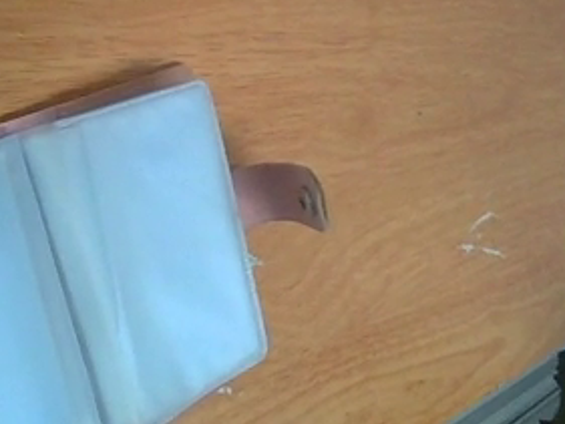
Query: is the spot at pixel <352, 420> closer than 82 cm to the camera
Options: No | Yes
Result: Yes
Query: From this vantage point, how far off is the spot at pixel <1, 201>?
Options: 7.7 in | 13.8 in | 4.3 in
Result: 7.7 in
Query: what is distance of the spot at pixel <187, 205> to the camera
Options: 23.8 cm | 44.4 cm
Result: 23.8 cm
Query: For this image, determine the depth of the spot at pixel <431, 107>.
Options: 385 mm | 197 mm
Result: 385 mm
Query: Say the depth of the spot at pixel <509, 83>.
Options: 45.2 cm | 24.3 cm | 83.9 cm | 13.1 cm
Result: 45.2 cm
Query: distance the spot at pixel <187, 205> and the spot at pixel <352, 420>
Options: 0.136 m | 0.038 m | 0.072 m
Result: 0.136 m
